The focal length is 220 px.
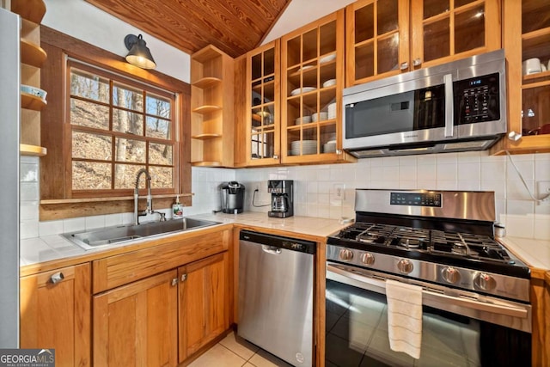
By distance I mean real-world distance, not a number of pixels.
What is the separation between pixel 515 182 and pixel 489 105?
1.84ft

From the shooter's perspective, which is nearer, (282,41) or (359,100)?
(359,100)

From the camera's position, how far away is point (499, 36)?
1.10 metres

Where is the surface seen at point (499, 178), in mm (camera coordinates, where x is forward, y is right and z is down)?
(1324, 1358, -31)

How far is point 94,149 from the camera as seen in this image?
1566 mm

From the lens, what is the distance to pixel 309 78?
5.76ft

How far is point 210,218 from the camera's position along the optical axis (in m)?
1.97

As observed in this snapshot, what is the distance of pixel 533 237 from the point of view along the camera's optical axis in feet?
4.07

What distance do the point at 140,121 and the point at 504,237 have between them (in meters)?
2.64

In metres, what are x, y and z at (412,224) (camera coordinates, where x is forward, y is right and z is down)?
(1.50, 0.95, 0.28)

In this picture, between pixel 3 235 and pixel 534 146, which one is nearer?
pixel 3 235

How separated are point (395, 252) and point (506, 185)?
0.90 m

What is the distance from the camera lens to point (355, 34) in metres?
1.51

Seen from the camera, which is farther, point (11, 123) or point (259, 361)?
point (259, 361)

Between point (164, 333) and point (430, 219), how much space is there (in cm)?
181

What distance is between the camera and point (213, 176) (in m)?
2.35

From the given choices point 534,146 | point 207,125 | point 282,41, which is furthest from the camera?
point 207,125

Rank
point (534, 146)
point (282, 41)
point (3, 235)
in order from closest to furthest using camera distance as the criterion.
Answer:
point (3, 235) < point (534, 146) < point (282, 41)

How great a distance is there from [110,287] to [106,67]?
149 cm

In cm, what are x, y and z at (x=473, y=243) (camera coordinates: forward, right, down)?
(113, 102, 31)

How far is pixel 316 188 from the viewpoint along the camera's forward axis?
1984mm

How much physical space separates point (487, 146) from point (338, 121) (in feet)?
2.88

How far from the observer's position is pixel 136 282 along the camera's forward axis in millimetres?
1166
